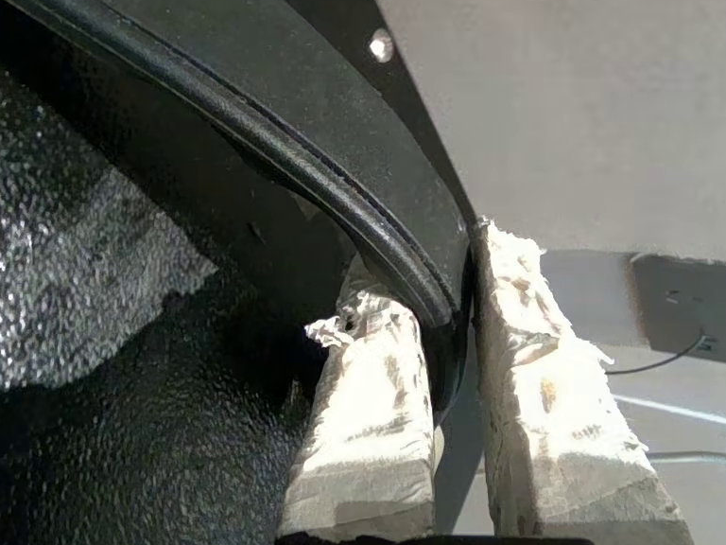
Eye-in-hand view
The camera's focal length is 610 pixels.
| depth at the point at column 517, row 212 | 39 centimeters |
| further back: the point at column 588, row 64 or the point at column 631, row 190 | the point at column 631, row 190 |
| foreground pick, the point at column 698, row 301 vs the point at column 470, row 19 | the point at column 470, row 19 |
